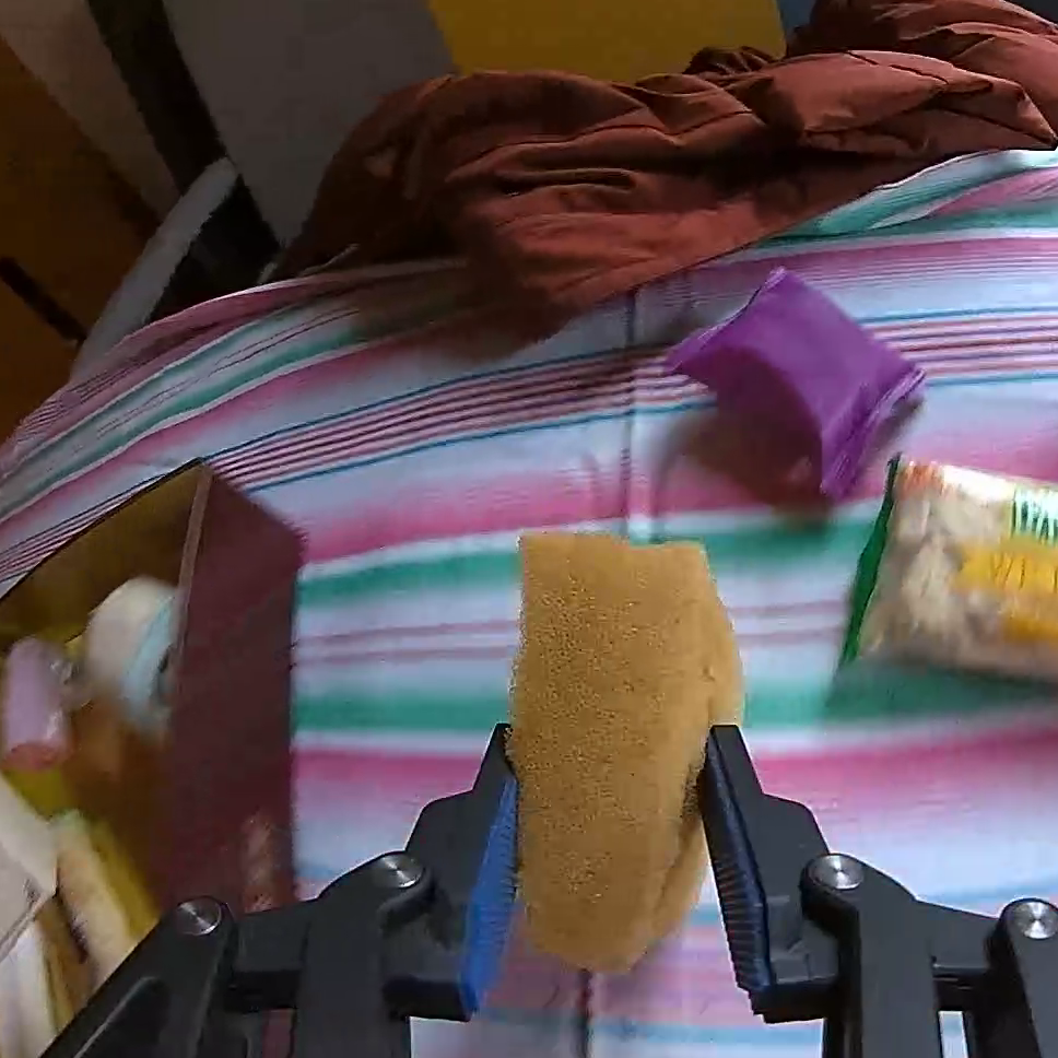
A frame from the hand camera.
Suppose the image is mirrored so that its top and bottom trade places. Is the purple packet at [790, 361] then on the right or left side?
=> right
Which wording, closer to or farther from, turns 'the purple packet at [790, 361] is ___ the lens than the yellow sponge wedge at [626, 667]' into an incorrect statement?
=> closer to
If pixel rows were numbered from the bottom of the photo upward, which of the yellow sponge wedge at [626, 667] or the purple packet at [790, 361] would sit on a higher-numbered row?
=> the purple packet
Tallying items from right to left across the image, does the purple packet at [790, 361] get tallied before the yellow sponge wedge at [626, 667]?
=> yes
